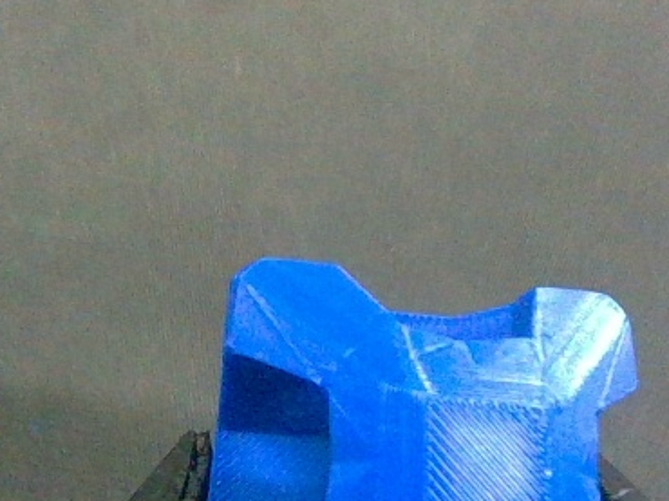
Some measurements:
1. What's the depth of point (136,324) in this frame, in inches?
Depth: 9.9 inches.
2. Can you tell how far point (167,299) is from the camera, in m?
0.258 metres.
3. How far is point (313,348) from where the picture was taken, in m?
Looks like 0.070 metres.
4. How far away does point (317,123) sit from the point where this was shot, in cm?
It's about 31.4 centimetres away.
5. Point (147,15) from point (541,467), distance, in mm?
~322 millimetres
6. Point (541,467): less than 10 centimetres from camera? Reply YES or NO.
YES
